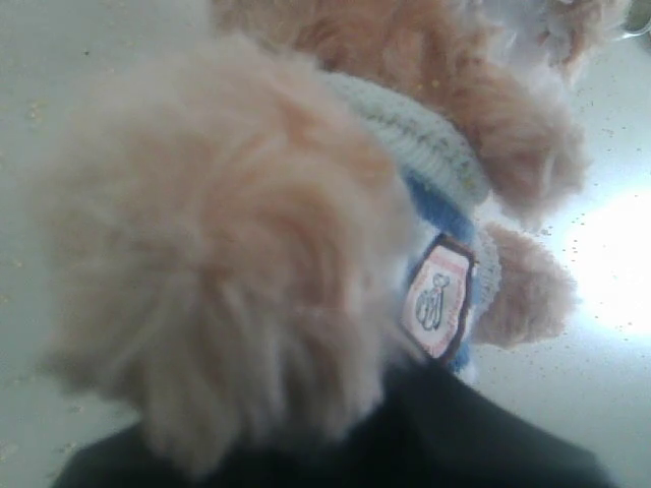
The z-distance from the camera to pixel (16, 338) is 17.0 cm.
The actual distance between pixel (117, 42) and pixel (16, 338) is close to 11.3 cm.
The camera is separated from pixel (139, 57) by 19.8 cm.
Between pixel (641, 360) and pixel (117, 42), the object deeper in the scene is pixel (641, 360).
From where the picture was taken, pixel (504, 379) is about 32.9 cm away.
